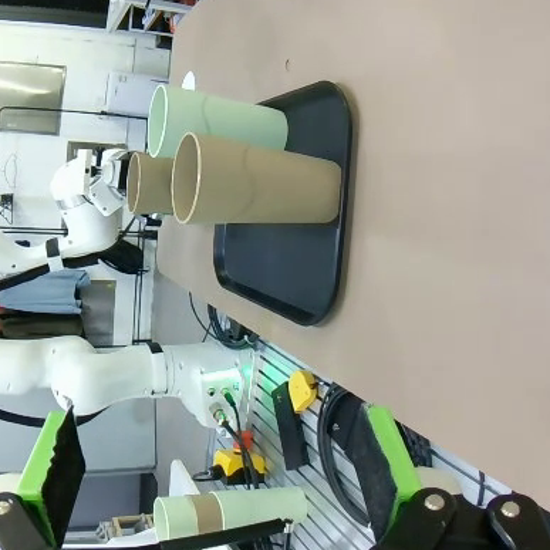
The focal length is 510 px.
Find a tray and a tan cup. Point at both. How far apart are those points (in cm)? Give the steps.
Tray: pixel (279, 266), depth ≈ 62.5 cm
Tan cup: pixel (228, 181), depth ≈ 44.0 cm
Gap in the image plane ≈ 10.0 cm
Depth gap = 62.5 − 44.0 = 18.5 cm
Straight-line distance = √(gap in the image plane² + depth gap²) = √(10.0² + 18.5²) = 21.0 cm
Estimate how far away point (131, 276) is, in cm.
433.1
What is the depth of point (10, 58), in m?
3.753
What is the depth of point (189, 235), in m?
0.966
